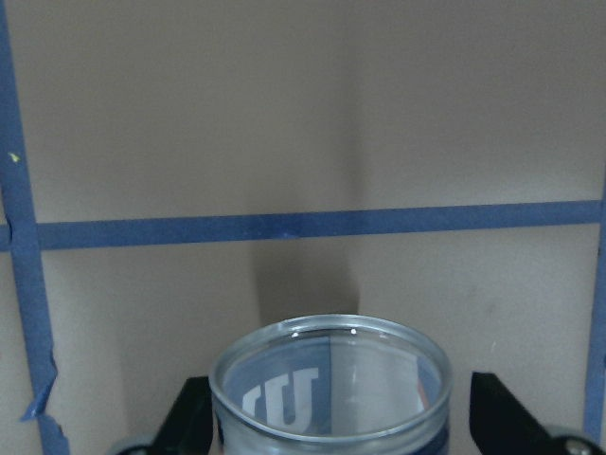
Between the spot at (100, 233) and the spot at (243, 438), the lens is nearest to the spot at (243, 438).
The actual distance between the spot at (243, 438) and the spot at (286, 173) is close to 9.2 centimeters.
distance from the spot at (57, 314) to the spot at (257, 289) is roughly 7.5 centimeters
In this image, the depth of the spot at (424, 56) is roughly 16.8 centimeters.
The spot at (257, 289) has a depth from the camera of 17.4 centimeters.
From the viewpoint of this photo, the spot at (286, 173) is 16.8 centimeters away.
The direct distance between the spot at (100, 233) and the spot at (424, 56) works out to 13.9 centimeters.
